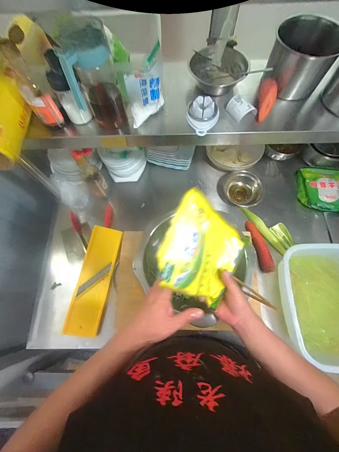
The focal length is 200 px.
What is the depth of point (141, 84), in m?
0.418
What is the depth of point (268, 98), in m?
0.462
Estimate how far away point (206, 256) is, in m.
0.354
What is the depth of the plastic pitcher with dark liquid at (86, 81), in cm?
43.3
